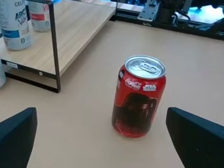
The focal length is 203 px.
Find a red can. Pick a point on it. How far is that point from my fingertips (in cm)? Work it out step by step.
Where the fingertips would meet: at (101, 117), depth ≈ 11.0 cm
Red can: at (139, 97), depth ≈ 27.3 cm
Ahead = object depth - fingertip depth = 27.3 - 11.0 = 16.3 cm
Right of the fingertips ≈ 6.5 cm
Down from the fingertips ≈ 0.1 cm
Straight-line distance = sqrt(ahead^2 + right^2 + down^2) = sqrt(16.3^2 + 6.5^2 + 0.1^2) = 17.5 cm
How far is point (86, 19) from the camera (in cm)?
61.1
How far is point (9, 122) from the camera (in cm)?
8.5
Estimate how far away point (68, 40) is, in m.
0.500
